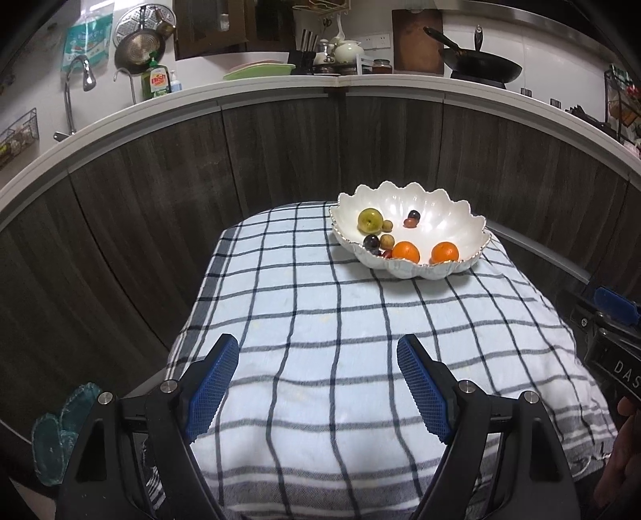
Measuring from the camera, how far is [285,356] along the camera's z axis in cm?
27.4

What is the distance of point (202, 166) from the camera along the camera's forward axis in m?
0.52

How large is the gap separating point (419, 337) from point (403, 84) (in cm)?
67.1

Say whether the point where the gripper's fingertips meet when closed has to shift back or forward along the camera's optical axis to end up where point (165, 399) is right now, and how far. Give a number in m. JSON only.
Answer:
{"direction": "back", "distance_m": 0.068}

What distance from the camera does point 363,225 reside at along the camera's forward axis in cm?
43.6

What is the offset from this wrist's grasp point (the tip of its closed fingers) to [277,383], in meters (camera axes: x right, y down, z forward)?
(-0.042, 0.084, 0.111)

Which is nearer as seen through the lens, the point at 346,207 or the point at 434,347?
the point at 434,347

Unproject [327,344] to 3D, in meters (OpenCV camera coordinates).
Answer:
(0.012, 0.087, 0.285)

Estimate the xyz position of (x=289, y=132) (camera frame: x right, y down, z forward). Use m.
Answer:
(-0.085, -0.422, 0.654)

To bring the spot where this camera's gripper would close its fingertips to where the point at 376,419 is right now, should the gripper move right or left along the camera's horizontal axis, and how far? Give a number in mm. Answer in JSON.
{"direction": "right", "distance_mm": 58}

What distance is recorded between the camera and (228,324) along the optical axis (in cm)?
31.3

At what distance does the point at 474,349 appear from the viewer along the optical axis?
0.25m

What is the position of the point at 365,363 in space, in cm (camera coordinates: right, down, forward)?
(5.4, 10.3, 26.0)

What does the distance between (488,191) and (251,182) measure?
675 millimetres

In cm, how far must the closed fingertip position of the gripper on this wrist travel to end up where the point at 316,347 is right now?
16.1

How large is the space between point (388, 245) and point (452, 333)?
0.18 metres

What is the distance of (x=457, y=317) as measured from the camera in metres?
0.29

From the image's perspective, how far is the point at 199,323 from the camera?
0.31m

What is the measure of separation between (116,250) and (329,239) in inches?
19.38

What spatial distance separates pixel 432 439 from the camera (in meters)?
0.18

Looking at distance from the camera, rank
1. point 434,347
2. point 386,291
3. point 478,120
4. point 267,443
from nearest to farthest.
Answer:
1. point 267,443
2. point 434,347
3. point 386,291
4. point 478,120

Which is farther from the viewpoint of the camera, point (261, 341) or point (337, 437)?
point (261, 341)

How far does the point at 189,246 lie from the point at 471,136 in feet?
2.68

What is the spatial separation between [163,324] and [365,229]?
0.61 metres

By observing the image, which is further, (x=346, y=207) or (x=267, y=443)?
(x=346, y=207)

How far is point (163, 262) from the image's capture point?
1.791 ft

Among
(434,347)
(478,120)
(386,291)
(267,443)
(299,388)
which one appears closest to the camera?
(267,443)
